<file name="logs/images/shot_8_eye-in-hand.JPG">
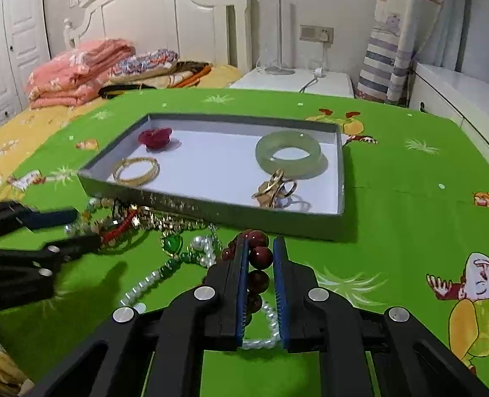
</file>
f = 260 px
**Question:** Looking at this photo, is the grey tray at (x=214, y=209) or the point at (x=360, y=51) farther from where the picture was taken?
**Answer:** the point at (x=360, y=51)

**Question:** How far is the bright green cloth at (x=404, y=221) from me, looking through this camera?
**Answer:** around 22.0 cm

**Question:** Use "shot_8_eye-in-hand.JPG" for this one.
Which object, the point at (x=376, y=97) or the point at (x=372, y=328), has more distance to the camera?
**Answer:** the point at (x=376, y=97)

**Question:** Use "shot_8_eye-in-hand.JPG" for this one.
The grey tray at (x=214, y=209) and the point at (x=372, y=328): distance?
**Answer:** around 17.6 cm

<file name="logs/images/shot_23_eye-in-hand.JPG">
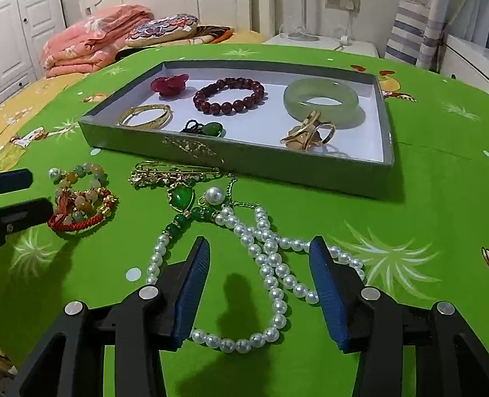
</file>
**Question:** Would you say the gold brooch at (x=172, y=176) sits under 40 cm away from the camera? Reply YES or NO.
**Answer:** YES

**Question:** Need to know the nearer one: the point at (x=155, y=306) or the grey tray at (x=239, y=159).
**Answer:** the point at (x=155, y=306)

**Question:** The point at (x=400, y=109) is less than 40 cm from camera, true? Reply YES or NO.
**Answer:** YES

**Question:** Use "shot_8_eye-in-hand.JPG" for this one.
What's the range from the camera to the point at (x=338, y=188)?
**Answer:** around 23.5 cm

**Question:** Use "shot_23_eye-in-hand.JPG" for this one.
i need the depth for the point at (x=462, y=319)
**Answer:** around 5.3 cm

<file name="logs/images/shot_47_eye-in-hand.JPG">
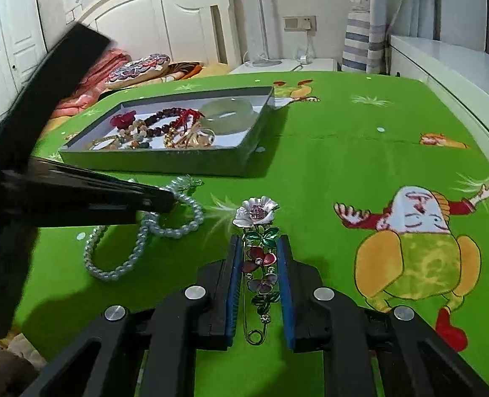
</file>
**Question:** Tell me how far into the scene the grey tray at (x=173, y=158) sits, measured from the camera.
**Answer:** around 24.9 cm

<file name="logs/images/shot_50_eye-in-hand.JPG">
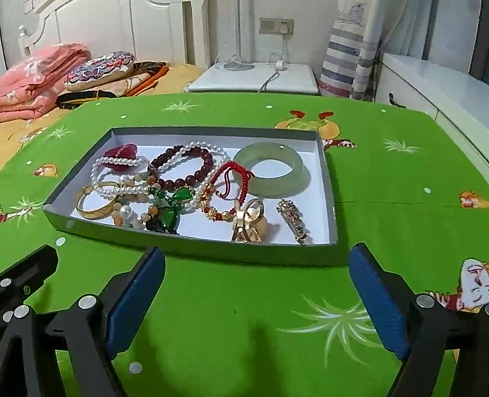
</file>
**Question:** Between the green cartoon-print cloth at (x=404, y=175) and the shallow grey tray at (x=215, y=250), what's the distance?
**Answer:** around 24.8 cm

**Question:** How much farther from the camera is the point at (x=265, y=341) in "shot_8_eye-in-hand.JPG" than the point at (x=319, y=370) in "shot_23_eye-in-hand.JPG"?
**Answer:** 5.4 cm

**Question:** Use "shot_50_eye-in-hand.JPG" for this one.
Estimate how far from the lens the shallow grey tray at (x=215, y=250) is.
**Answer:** around 19.9 cm

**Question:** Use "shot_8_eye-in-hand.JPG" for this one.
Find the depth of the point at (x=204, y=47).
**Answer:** around 128.7 cm

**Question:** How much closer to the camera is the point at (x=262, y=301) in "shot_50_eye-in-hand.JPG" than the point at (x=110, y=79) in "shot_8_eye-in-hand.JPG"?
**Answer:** 87.3 cm

